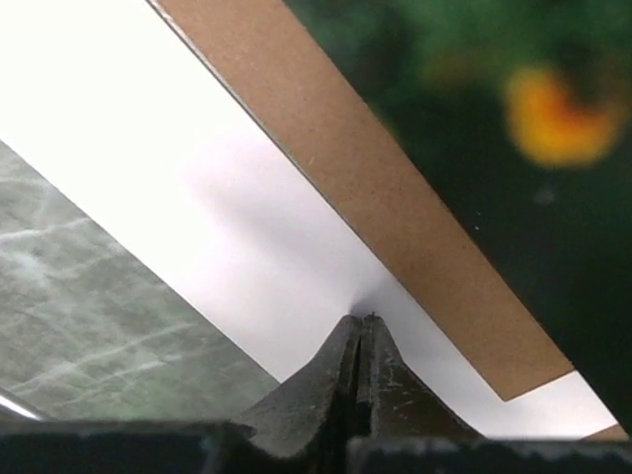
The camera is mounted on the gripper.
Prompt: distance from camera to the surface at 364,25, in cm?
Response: 10.9 cm.

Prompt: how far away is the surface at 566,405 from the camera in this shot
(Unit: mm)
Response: 151 mm.

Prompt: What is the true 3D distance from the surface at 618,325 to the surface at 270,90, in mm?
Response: 102 mm.

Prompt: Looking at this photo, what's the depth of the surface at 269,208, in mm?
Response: 135 mm.

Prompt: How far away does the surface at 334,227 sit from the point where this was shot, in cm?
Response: 13.5 cm.

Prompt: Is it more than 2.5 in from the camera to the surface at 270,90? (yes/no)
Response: Yes.

